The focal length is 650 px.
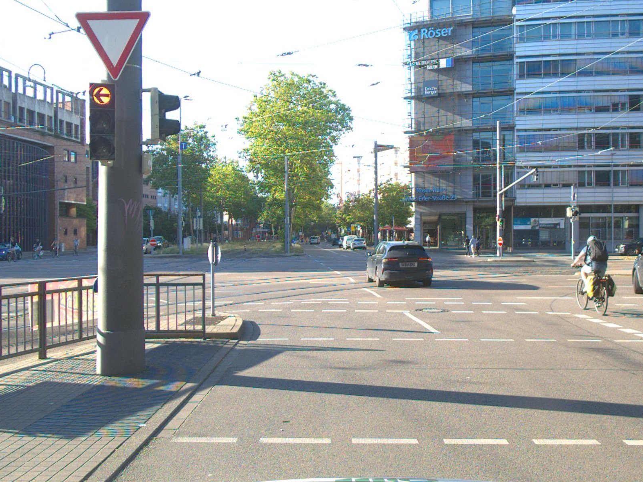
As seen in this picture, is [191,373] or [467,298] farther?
[467,298]

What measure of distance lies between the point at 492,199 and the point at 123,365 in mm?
57776

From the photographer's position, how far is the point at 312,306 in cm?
1495

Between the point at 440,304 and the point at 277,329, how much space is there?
557 cm

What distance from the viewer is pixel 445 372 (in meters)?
7.56

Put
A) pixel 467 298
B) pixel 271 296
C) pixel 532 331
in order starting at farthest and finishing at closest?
pixel 271 296
pixel 467 298
pixel 532 331

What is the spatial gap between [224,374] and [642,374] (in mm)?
4871

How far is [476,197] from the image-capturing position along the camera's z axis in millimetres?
61055

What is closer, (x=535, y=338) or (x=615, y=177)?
(x=535, y=338)

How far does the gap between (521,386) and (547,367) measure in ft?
3.82

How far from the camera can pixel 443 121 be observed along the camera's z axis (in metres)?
63.3

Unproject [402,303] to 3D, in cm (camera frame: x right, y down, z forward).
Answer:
(193, 143, 1548)

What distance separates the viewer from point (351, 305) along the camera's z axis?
1510 centimetres

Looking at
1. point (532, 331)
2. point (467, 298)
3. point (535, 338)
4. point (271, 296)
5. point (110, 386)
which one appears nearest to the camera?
point (110, 386)

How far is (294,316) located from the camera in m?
13.0

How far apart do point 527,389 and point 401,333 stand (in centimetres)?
403

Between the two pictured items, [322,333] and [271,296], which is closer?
[322,333]

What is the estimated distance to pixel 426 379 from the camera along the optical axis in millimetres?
7219

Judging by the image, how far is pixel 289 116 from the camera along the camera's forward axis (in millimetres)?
70934

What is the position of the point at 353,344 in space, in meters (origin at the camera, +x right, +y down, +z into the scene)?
(0.46, 1.44, 9.53)

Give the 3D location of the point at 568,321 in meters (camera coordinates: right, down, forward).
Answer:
(4.73, 1.48, 12.26)

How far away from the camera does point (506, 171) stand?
207ft

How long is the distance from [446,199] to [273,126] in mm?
19479
